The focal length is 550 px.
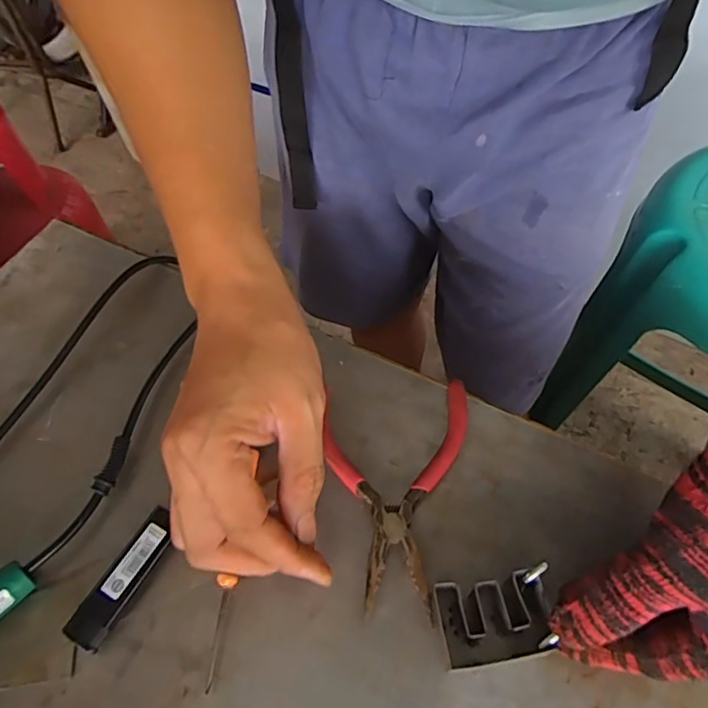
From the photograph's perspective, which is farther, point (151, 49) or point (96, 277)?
point (96, 277)

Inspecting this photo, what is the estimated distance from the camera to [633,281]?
1.790ft

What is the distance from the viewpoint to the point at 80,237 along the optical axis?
1.546 feet

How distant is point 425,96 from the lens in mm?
410

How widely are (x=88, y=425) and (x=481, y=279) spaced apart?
36.7 cm

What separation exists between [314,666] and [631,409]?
1070mm

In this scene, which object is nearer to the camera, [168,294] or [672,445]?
[168,294]

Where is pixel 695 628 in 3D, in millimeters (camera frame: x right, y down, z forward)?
(144, 116, 232)

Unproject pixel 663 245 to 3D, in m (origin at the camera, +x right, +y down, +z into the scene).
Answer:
(0.291, -0.102, 0.514)

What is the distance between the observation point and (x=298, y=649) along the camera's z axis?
0.293 meters

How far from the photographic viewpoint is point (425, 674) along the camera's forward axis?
0.281m

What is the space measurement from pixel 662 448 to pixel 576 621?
102.4 centimetres

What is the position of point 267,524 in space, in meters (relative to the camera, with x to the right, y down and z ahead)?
(-0.039, 0.076, 0.244)

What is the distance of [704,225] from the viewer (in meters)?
0.507

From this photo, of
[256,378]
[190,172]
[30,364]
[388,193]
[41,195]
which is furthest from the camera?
[41,195]

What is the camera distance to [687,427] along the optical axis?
1.123 meters

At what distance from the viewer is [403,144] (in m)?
0.433

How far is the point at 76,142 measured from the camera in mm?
1819

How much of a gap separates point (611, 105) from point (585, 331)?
0.261m

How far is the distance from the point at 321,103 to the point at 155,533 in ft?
1.155

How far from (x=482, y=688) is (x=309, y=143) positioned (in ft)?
1.441

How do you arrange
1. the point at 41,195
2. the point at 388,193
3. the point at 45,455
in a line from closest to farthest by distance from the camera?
the point at 45,455
the point at 388,193
the point at 41,195

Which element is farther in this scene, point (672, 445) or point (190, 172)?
point (672, 445)
